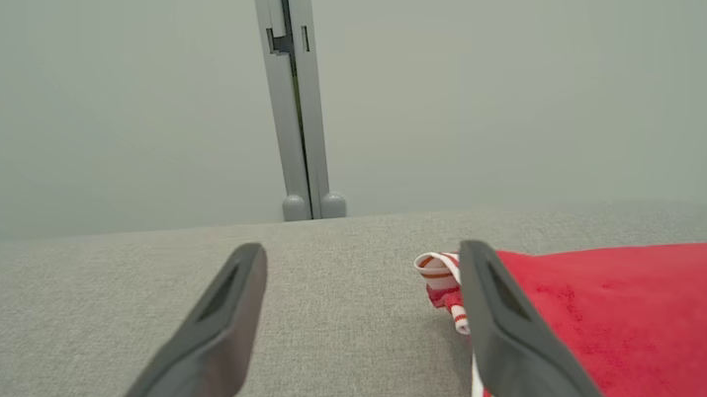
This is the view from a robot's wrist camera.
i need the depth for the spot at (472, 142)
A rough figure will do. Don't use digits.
Seventy-seven centimetres

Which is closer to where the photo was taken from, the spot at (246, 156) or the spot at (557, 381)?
The spot at (557, 381)

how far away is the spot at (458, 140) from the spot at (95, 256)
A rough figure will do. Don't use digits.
Fifty-four centimetres

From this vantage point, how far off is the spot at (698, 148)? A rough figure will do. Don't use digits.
Seventy-seven centimetres

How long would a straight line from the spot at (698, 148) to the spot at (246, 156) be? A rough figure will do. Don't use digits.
Seventy-one centimetres

